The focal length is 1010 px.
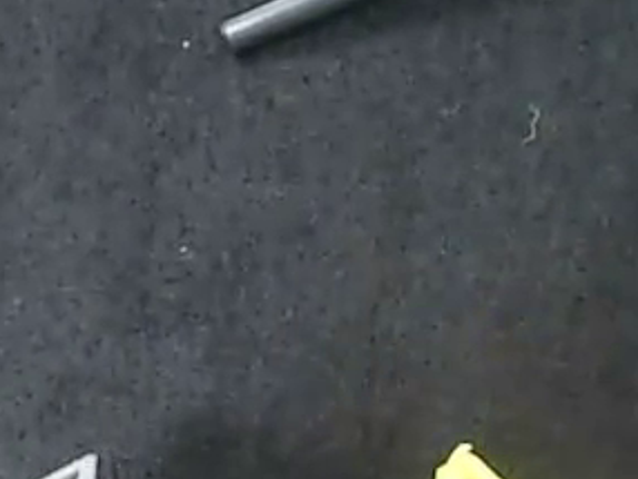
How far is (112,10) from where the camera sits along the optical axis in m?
0.137

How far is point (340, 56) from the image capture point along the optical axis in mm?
137

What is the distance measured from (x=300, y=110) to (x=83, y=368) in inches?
1.74

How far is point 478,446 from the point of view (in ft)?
0.428

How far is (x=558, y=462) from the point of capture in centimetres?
13.0

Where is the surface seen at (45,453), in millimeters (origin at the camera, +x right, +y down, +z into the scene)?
(-36, 28, 128)

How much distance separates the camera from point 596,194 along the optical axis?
13.6cm

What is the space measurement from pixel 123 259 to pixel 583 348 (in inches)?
2.33

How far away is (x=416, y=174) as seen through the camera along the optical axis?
0.444ft

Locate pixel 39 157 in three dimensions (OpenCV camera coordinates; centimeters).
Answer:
(-3.7, -1.1, 13.4)

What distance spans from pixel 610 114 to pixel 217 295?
0.054 m

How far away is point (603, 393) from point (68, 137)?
0.249ft

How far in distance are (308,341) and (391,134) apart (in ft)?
0.094

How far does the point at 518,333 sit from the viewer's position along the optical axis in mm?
133

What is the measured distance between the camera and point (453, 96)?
0.449ft

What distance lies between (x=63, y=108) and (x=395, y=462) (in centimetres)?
6.4

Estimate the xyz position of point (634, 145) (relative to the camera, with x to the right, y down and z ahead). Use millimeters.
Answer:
(39, -11, 137)

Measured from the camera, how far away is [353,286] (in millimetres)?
133
